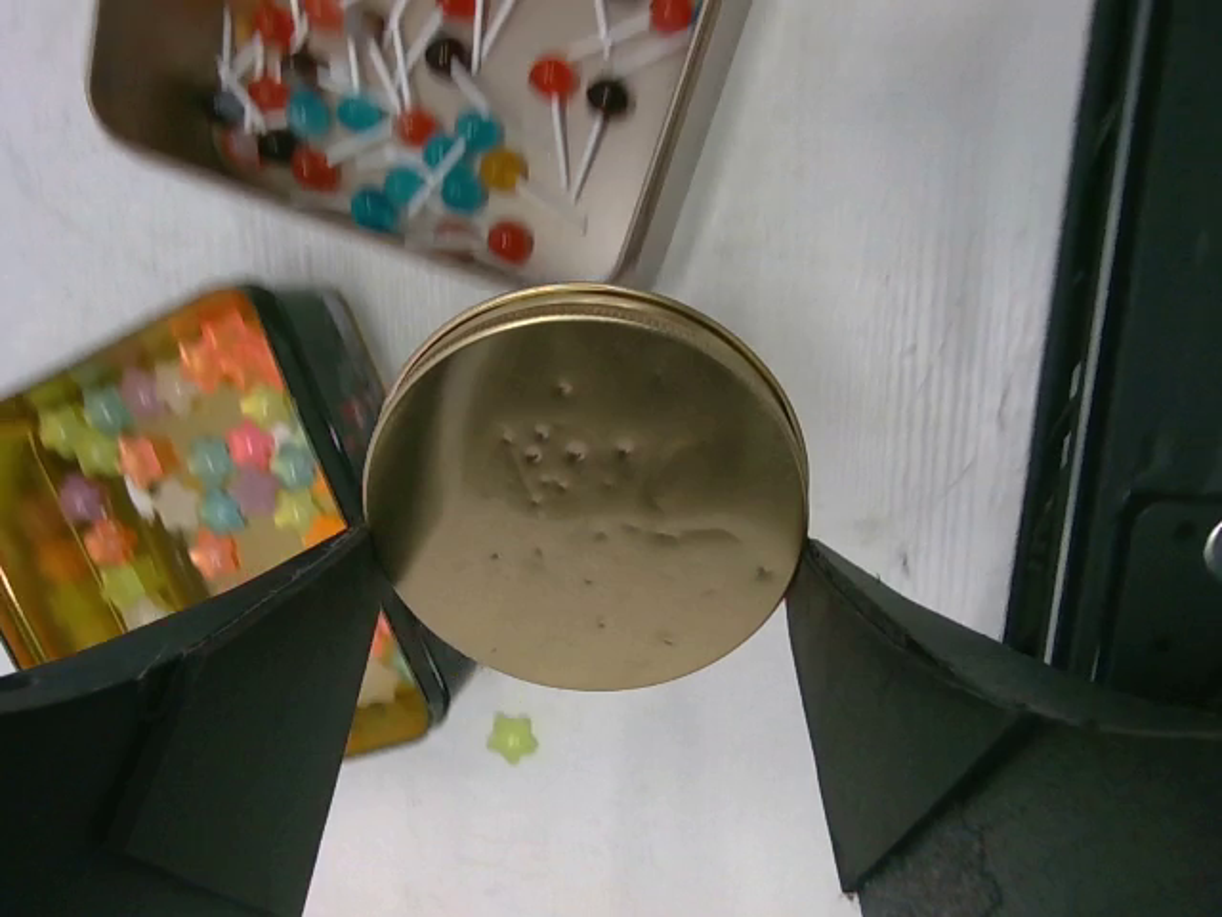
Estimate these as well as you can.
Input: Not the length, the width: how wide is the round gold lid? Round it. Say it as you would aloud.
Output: Eight centimetres.
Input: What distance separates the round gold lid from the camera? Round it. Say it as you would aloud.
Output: Thirteen centimetres.
